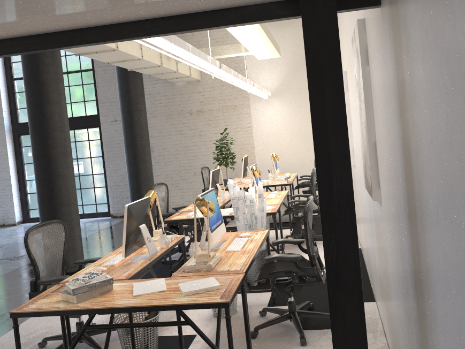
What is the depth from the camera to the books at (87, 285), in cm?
308.8
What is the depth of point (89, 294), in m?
3.067
